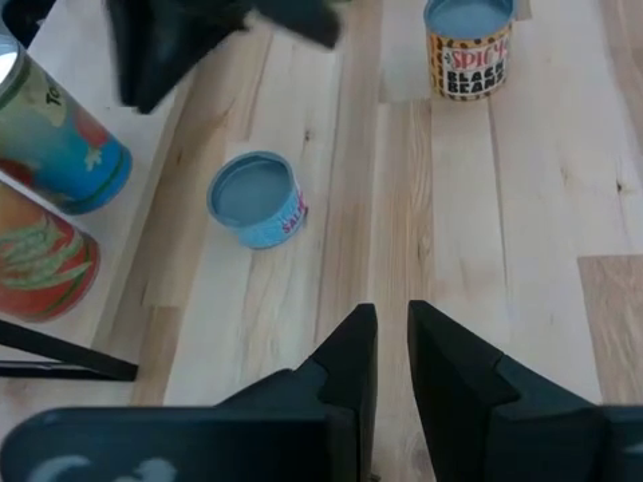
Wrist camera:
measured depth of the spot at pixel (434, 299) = 0.27 metres
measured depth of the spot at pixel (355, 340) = 0.08 metres
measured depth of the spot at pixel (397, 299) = 0.28 metres
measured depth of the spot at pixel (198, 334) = 0.31 metres
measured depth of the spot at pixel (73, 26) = 0.46 metres
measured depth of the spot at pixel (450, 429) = 0.07 metres
